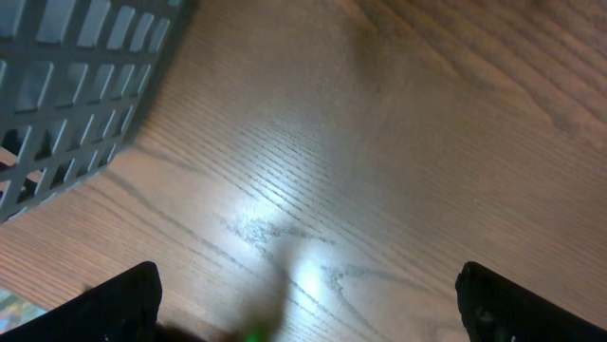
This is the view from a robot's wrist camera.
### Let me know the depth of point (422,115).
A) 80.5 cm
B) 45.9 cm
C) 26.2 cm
C) 26.2 cm

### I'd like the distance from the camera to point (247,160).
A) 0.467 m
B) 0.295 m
B) 0.295 m

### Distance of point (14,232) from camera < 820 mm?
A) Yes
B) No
A) Yes

